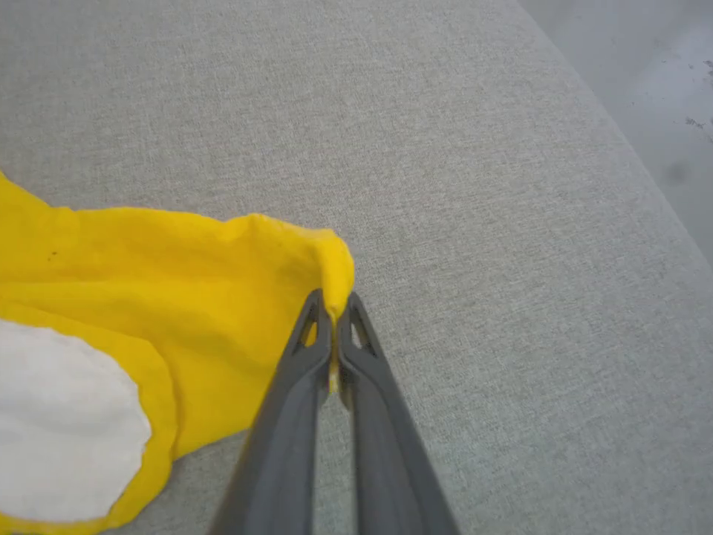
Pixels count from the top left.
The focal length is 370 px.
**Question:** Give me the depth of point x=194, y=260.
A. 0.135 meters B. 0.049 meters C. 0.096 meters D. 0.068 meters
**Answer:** A

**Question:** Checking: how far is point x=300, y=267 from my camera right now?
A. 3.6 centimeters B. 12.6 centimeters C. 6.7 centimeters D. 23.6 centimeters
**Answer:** B

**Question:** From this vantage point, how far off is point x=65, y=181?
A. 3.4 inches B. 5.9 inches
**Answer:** B

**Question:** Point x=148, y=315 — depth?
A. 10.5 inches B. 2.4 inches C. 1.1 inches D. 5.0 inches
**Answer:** D

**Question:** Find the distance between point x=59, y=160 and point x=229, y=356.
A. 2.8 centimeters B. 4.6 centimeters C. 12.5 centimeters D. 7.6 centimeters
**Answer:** C

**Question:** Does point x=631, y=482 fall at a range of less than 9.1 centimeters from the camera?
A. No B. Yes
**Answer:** A

